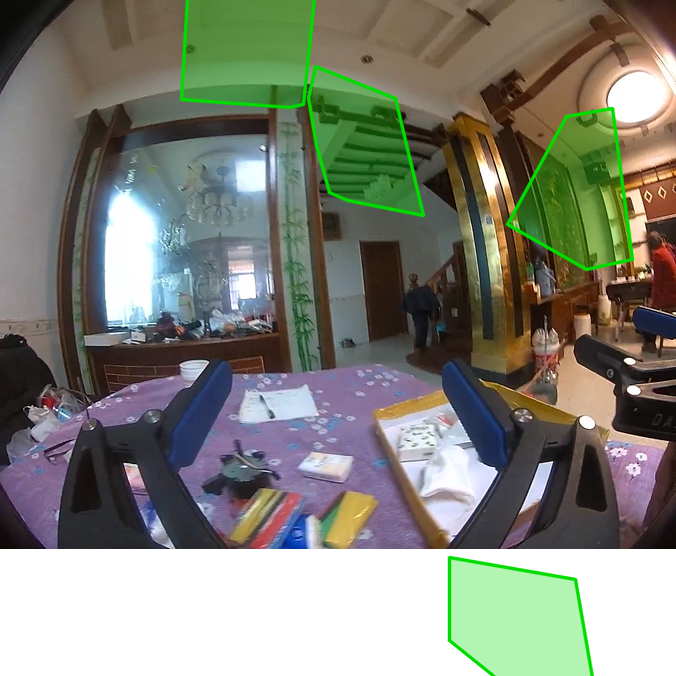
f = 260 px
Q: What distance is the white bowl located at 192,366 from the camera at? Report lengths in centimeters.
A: In this image, the depth of the white bowl located at 192,366 is roughly 56 centimetres.
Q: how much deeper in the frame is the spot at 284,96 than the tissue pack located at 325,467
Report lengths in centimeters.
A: Depth-wise, the spot at 284,96 exceeds the tissue pack located at 325,467 by 127 centimetres.
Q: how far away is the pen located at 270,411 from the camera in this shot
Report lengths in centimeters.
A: From the lens, the pen located at 270,411 is about 51 centimetres away.
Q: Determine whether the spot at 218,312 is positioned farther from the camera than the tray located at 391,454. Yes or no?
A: yes
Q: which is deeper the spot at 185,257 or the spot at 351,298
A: Between the spot at 351,298 and the spot at 185,257, the one that lies farther from the camera is the spot at 351,298.
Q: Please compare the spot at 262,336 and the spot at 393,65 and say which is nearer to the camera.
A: Measured from the camera, the closer of the spot at 262,336 and the spot at 393,65 is the spot at 262,336.
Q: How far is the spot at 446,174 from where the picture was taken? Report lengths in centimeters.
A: The camera sees the spot at 446,174 at a depth of 413 centimetres.
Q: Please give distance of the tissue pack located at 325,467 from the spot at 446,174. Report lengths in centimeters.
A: The distance from the tissue pack located at 325,467 to the spot at 446,174 is 490 centimetres.
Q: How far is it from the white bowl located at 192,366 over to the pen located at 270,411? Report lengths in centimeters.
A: The segment joining the white bowl located at 192,366 and the pen located at 270,411 has a length of 24 centimetres.
